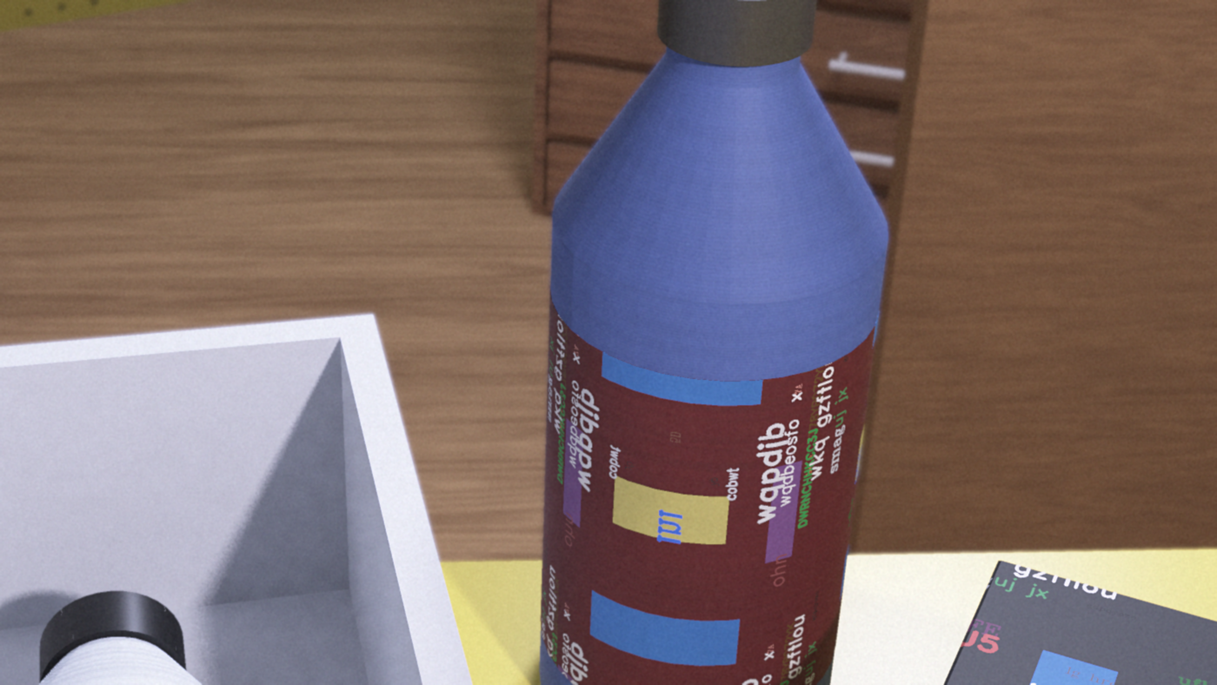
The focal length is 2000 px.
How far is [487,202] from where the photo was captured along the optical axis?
8.127 feet

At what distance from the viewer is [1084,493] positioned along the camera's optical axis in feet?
5.959

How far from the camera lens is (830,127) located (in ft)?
1.279

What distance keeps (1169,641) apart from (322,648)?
0.194 m

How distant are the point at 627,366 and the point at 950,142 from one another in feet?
4.156

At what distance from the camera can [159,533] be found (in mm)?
464

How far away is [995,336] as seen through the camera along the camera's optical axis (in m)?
1.719

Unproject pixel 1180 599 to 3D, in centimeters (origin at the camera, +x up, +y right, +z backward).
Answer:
(-6.4, 14.3, -50.0)

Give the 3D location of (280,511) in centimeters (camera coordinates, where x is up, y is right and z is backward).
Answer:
(-4.0, -7.7, -46.9)

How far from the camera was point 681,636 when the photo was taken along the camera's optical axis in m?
0.419

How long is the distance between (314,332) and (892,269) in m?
1.270

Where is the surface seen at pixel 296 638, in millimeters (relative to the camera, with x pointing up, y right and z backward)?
(-69, -73, -469)

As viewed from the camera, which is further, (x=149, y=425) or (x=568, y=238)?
(x=149, y=425)

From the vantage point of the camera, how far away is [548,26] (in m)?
2.326

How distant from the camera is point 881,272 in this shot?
1.305 ft

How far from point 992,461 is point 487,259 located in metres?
0.775

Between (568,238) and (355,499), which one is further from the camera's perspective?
(355,499)

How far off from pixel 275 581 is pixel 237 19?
2.552m

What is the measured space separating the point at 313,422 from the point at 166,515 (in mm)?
41

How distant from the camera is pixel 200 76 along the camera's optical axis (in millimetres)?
2760

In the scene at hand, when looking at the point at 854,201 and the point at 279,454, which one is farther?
the point at 279,454
